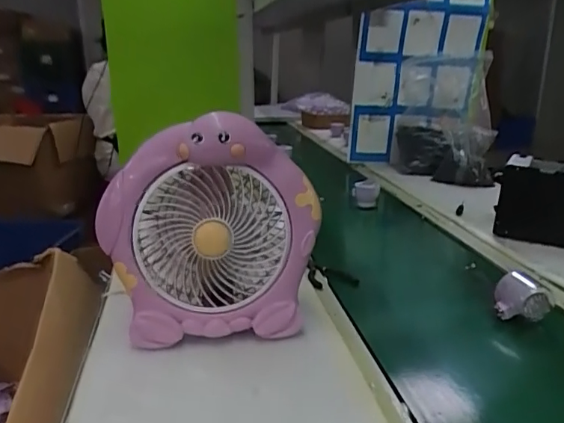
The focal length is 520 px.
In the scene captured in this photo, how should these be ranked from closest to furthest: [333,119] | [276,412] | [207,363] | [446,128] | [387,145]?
1. [276,412]
2. [207,363]
3. [446,128]
4. [387,145]
5. [333,119]

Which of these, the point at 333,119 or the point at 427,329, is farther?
the point at 333,119

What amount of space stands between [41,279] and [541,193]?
0.93m

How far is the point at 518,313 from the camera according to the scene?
693 millimetres

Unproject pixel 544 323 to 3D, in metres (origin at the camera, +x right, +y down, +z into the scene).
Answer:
(0.349, 0.149, 0.686)

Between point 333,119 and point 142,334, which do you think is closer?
point 142,334

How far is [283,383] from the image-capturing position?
0.59m

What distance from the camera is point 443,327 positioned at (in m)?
1.61

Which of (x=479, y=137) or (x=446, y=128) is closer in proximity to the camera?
(x=479, y=137)

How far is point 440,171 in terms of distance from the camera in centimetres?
141.7

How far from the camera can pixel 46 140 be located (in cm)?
257.5

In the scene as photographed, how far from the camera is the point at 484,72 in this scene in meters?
1.45

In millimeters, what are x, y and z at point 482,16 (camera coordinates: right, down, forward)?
(552, -540, 1425)

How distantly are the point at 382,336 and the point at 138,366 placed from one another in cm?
121.9

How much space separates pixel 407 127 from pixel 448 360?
2.392 feet

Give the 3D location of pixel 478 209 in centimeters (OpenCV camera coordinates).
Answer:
(48.9, -0.5, 128.6)

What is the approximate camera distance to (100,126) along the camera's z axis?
265.7 centimetres

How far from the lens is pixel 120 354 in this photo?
2.105 ft

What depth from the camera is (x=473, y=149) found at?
1329 mm

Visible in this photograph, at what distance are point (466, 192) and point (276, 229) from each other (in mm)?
806

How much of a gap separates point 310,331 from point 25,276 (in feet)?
1.93

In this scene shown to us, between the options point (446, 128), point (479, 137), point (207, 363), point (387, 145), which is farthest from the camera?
point (387, 145)

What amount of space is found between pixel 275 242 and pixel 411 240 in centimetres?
93.7
